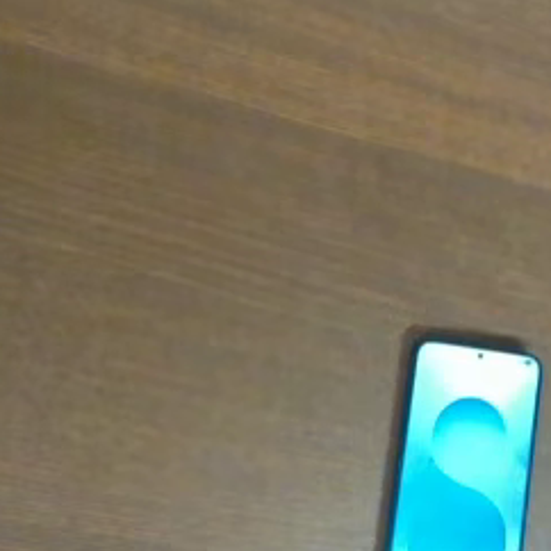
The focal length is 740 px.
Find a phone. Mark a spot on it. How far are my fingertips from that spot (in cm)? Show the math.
Where the fingertips would meet: pixel (274, 436), depth ≈ 9.5 cm
Phone: pixel (474, 381), depth ≈ 41.1 cm
Ahead = object depth − fingertip depth = 41.1 − 9.5 = 31.6 cm
Right of the fingertips ≈ 10.8 cm
Down from the fingertips ≈ 8.1 cm
Distance = √(ahead² + right² + down²) = √(31.6² + 10.8² + 8.1²) = 34.4 cm
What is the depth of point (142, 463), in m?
0.38
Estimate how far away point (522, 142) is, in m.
0.45
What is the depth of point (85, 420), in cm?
37.8
